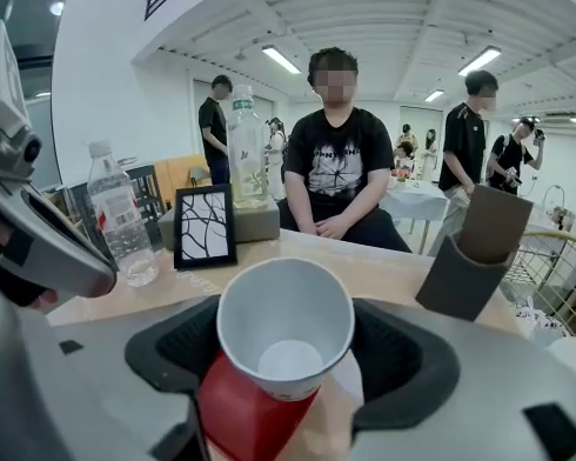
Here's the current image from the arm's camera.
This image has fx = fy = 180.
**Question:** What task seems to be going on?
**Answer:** The gripper seems to be picking up or placing a whitish cup at a table.

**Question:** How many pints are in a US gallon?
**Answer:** Eight pints

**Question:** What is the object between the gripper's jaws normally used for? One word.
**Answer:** Drinking

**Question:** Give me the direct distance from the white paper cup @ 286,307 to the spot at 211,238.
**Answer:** It's about 0.217 meters.

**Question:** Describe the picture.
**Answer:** A gripper holds a pale cup over a table with clear bottles and a black-framed picture, while a person in a black T-shirt sits across from it and others stand in a bright white room.

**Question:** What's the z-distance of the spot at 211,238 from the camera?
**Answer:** Roughly 0.296 meters.

